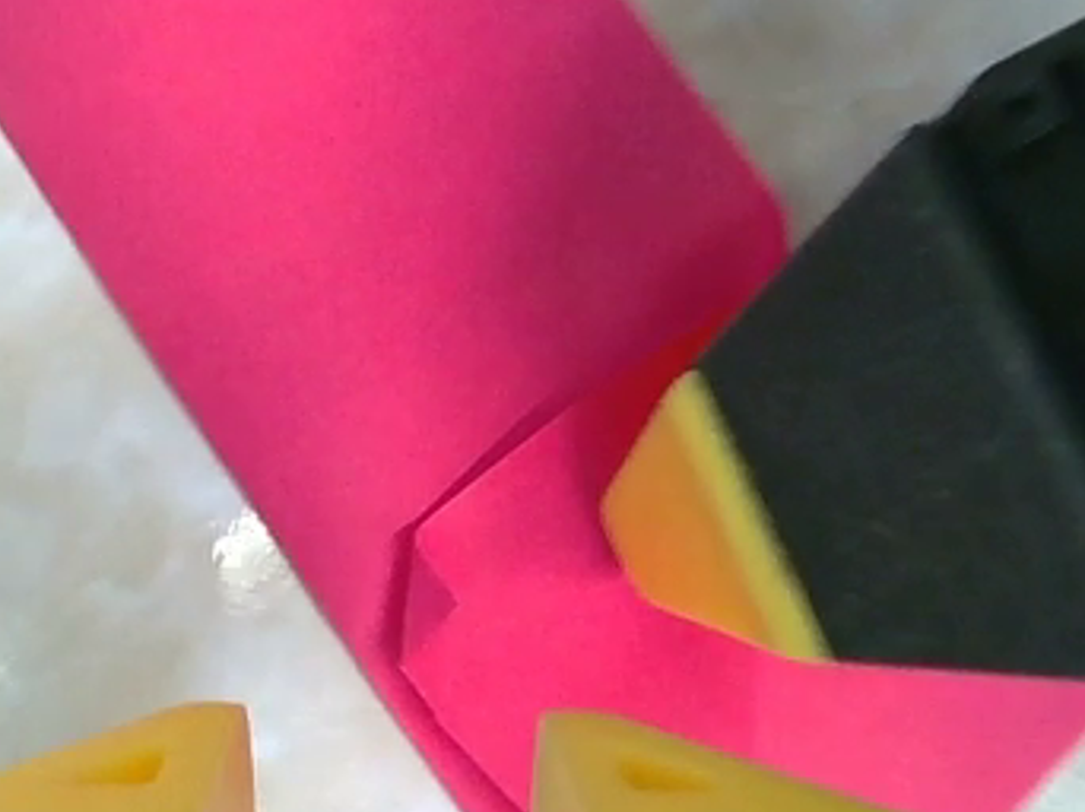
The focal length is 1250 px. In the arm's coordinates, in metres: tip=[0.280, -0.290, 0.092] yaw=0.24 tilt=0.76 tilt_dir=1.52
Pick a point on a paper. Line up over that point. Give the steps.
Paper: at (318, 71)
Where the gripper would land: (239, 714)
Error right in the picture: about 0.007 m
Error up in the picture: about 0.093 m
Picture right, in the arm's axes = (cos(yaw), sin(yaw)) = (cos(0.24), sin(0.24)) = (0.971, 0.238)
Picture up, in the arm's axes = (-sin(yaw), cos(yaw)) = (-0.238, 0.971)
Move = error right * picture right + error up * picture up = 0.007 * (0.971, 0.238) + 0.093 * (-0.238, 0.971) = (-0.015, 0.092) m
New position = tip + move = (0.280, -0.290) + (-0.015, 0.092) = (0.265, -0.198) m
Length of the move = sqrt((-0.015)^2 + 0.092^2) = 0.093 m
Lined up before the move (within 0.02 m)? 0.093 >= 0.02, so no
